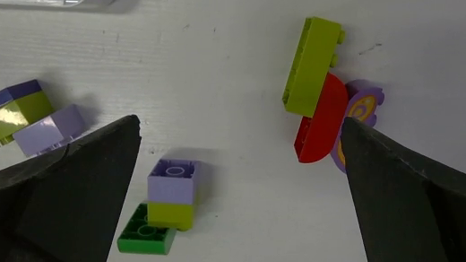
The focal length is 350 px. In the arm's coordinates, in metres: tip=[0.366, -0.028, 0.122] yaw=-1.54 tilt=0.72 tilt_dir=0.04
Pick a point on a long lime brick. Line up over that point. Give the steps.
Long lime brick: at (312, 65)
Where the gripper would land: (248, 82)
Error right in the picture ≈ 0.043 m
Error up in the picture ≈ 0.016 m
Picture right, in the arm's axes = (cos(yaw), sin(yaw)) = (cos(-1.54), sin(-1.54)) = (0.031, -1.000)
Picture up, in the arm's axes = (-sin(yaw), cos(yaw)) = (1.000, 0.031)
Move = error right × picture right + error up × picture up = 0.043 × (0.031, -1.000) + 0.016 × (1.000, 0.031) = (0.017, -0.043) m
Goal = tip + move = (0.366, -0.028) + (0.017, -0.043) = (0.383, -0.071) m
Length of the move = √(0.017² + (-0.043)²) = 0.046 m
Lined up to begin with (within 0.02 m)? 0.046 ≥ 0.02, so no
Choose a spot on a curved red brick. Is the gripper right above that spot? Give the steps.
Curved red brick: at (321, 118)
Where the gripper would land: (248, 82)
Error right in the picture ≈ 0.049 m
Error up in the picture ≈ -0.021 m
Picture right, in the arm's axes = (cos(yaw), sin(yaw)) = (cos(-1.54), sin(-1.54)) = (0.031, -1.000)
Picture up, in the arm's axes = (-sin(yaw), cos(yaw)) = (1.000, 0.031)
Move = error right × picture right + error up × picture up = 0.049 × (0.031, -1.000) + (-0.021) × (1.000, 0.031) = (-0.019, -0.050) m
Goal = tip + move = (0.366, -0.028) + (-0.019, -0.050) = (0.347, -0.078) m
Length of the move = √((-0.019)² + (-0.050)²) = 0.053 m
Lined up (within 0.02 m)? 0.053 ≥ 0.02, so no
